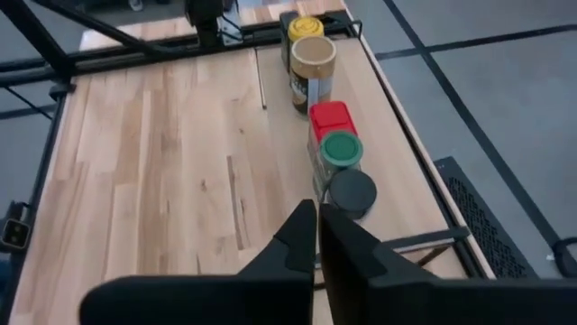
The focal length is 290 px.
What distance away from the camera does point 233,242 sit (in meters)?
0.509

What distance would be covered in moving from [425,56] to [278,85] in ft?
6.252

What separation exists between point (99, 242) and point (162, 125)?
267mm

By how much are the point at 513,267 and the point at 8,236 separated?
1077mm

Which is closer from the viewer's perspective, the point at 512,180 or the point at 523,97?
the point at 512,180

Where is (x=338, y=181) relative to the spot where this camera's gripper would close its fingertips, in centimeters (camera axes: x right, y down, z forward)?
(3.6, -0.3, 16.8)

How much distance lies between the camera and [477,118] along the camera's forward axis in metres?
1.715

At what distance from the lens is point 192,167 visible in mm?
590

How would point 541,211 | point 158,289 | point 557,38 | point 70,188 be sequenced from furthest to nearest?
point 557,38
point 541,211
point 70,188
point 158,289

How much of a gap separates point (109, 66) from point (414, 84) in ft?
5.663

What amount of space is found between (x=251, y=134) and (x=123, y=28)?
55.0 centimetres

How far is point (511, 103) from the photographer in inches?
69.70

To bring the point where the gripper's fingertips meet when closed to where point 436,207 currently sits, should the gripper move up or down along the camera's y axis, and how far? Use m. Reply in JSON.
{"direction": "down", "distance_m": 0.035}

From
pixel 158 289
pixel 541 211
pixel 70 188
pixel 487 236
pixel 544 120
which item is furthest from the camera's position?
pixel 544 120

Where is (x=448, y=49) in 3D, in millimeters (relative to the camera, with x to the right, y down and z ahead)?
(1125, -823, 2048)

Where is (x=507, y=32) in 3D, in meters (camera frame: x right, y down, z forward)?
(1.612, -0.989, 2.141)

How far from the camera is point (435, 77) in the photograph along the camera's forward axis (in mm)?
1910

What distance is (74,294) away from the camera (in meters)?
0.469

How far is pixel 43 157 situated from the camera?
2.005 feet

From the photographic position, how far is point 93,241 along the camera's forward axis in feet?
1.689

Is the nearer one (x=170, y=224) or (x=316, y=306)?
(x=316, y=306)

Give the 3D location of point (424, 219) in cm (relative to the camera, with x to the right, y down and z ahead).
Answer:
(17.0, 6.8, 36.8)

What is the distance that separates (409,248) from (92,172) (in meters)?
0.601

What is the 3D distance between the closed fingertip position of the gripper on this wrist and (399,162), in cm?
33.8

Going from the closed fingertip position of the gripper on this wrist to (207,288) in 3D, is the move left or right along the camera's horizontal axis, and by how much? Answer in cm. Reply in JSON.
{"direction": "left", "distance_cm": 2.0}

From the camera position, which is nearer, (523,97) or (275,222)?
(275,222)

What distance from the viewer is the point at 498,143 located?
162.2cm
